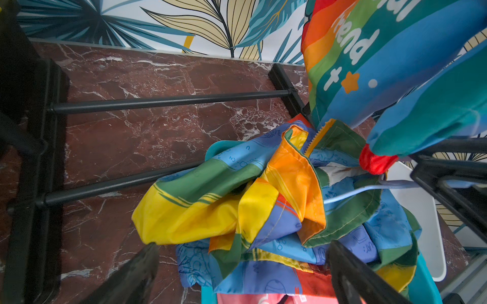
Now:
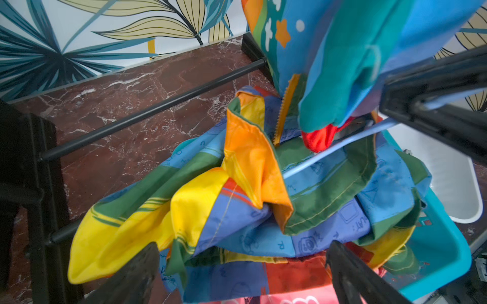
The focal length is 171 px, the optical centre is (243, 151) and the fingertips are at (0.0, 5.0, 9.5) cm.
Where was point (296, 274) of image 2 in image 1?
[322, 283]
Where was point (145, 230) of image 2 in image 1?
[202, 217]
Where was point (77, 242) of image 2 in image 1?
[146, 212]
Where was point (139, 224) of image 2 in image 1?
[199, 211]
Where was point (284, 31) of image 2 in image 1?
[353, 82]
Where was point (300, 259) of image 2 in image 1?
[323, 272]
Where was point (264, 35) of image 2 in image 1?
[327, 77]
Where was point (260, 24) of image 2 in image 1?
[322, 66]
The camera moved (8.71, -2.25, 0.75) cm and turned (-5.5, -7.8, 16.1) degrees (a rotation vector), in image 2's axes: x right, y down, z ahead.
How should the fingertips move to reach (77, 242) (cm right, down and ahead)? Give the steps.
Same point in image 1: (146, 212)
Lens distortion: small
Corrected for the turn = (146, 212) rotated by (5.5, 7.8, -16.1) degrees = (193, 210)
Shift in x = 193 - 77 = 116 px
Pixels from centre = 193 - 243 = -50 px
Depth = (focal length × move right - pixels from centre × move ahead) / shift = (171 × 8.71 - (-50) × 0.75) / 116 = (1489.41 - (-37.5)) / 116 = 1526.91 / 116 = 13.2 cm
Right of the camera ≈ -12.9 cm
Down from the camera ≈ 6.6 cm
From the fingertips = (right, down, depth) - fingertips = (-12.9, 6.6, 13.2) - (0.0, 5.0, 9.5) = (-12.9, 1.6, 3.7) cm
If I closed now, would that point be between the fingertips? no
